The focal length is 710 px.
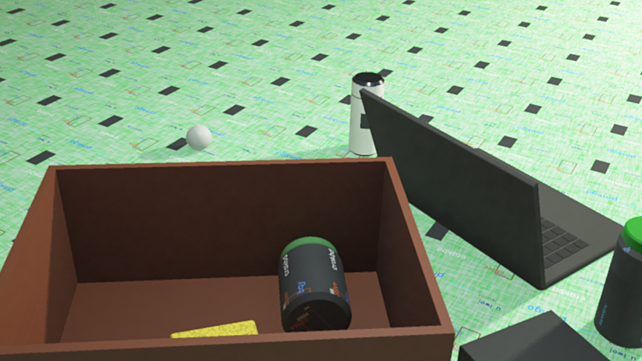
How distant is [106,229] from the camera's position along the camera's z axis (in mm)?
859

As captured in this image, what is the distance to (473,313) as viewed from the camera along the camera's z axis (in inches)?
34.37

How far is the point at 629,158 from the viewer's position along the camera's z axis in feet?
3.988

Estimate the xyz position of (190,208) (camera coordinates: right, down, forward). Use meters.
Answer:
(-0.157, 0.033, 0.854)

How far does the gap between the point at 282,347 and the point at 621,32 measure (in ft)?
4.897

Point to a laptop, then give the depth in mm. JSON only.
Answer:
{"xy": [489, 199], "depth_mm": 874}

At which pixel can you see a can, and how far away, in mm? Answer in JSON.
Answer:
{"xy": [358, 116], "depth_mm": 1161}

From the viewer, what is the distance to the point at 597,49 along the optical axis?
5.439 feet

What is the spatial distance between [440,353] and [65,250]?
1.546 feet

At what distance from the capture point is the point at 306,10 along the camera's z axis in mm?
1852

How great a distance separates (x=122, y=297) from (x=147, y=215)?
0.111 m

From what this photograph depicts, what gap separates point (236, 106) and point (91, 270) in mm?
541

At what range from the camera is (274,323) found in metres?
0.845

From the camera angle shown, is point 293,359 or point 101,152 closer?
point 293,359

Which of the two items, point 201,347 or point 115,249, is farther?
point 115,249

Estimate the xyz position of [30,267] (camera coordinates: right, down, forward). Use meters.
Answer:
(-0.291, 0.087, 0.710)

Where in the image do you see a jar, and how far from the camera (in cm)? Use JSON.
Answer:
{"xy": [312, 287], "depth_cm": 78.1}

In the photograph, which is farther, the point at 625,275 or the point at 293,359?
the point at 625,275

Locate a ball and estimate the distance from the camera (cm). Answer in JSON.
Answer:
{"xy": [198, 138], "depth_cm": 117.5}

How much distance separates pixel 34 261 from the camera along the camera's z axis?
0.725 metres

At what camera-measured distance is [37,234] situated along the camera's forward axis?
73.7cm
